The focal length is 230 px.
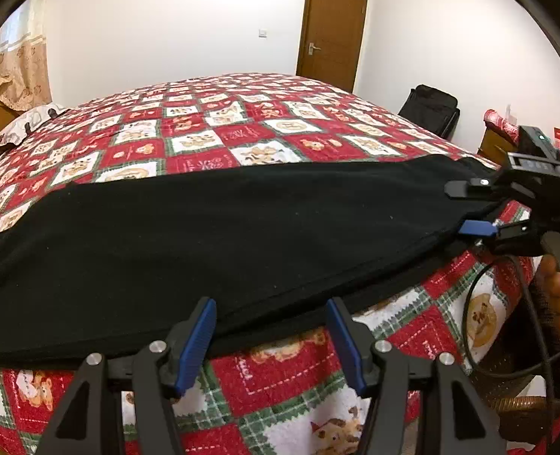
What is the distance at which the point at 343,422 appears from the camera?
3.62 inches

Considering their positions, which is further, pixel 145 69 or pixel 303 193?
pixel 145 69

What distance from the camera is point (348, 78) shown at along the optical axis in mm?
2428

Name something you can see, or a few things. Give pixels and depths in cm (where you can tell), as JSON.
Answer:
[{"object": "red-and-white teddy-bear quilt", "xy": [239, 136], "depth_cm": 33.2}, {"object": "black pants", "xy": [216, 230], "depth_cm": 15.1}, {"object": "wooden door", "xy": [333, 35]}]

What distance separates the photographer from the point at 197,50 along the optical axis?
5.188 feet

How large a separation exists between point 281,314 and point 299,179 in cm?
12.4

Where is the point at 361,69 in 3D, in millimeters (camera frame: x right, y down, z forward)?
(1084, -2085, 2357)

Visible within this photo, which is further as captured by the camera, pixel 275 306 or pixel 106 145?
pixel 106 145

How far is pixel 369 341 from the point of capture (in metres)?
0.08

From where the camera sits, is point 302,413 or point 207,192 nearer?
point 302,413

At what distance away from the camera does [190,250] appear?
0.444 ft

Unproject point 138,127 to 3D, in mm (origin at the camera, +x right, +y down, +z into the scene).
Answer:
(-275, -205, 363)

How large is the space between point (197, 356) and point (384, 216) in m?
0.18

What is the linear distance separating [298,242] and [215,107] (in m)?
0.48

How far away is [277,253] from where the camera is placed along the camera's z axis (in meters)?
0.14

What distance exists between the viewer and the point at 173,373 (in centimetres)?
5.9

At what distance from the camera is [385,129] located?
497 millimetres

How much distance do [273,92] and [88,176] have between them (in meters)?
0.58
